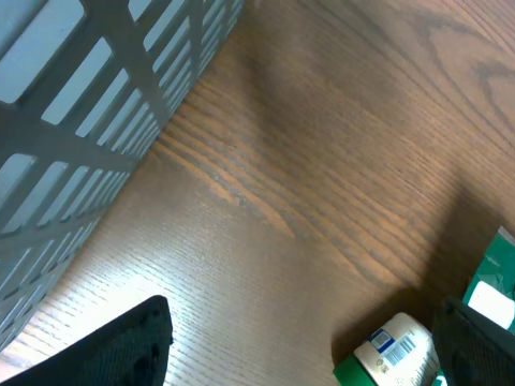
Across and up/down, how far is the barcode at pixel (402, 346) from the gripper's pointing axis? right by 8.3 centimetres, down by 16.2 centimetres
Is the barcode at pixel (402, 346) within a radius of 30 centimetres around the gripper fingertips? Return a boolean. true
